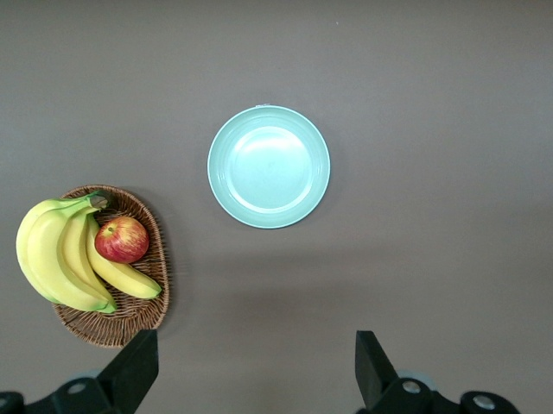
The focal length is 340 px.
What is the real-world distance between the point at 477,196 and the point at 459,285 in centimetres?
15.5

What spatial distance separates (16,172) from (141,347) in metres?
0.612

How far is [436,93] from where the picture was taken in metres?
0.543

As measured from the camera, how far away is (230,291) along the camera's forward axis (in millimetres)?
586

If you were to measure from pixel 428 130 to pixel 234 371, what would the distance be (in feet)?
1.757

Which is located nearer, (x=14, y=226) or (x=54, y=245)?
(x=54, y=245)

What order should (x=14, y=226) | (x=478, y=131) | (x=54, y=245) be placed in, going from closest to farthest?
1. (x=54, y=245)
2. (x=478, y=131)
3. (x=14, y=226)

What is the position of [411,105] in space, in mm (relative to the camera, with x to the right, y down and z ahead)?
(217, -173, 546)

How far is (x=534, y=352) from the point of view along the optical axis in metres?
0.579

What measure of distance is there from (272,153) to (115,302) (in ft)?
1.207

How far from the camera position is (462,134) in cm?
54.8

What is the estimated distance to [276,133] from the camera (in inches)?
21.80

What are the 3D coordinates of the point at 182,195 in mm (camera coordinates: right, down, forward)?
(-165, -26, 572)

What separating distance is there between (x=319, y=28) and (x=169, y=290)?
1.668 feet

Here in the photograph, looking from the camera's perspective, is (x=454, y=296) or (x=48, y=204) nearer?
(x=48, y=204)

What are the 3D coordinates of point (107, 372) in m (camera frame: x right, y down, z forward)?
(-0.060, 0.056, 0.115)

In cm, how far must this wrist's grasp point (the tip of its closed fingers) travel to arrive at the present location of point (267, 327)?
44.9

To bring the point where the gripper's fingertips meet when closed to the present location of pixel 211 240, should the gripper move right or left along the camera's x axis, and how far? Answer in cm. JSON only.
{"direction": "left", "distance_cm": 10.7}

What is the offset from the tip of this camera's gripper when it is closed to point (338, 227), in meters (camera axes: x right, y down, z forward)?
(0.111, -0.034, 0.406)

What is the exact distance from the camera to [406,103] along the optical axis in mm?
546

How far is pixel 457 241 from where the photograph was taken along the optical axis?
0.565 m

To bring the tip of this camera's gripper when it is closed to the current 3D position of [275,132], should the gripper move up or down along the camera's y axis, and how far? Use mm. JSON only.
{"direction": "up", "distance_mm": 192}

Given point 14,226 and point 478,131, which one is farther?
point 14,226

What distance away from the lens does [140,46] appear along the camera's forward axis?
55.1 cm

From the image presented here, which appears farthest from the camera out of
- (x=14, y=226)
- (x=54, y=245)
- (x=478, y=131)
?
(x=14, y=226)

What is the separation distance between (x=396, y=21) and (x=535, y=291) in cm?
51.1

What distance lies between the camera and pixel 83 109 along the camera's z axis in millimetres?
563
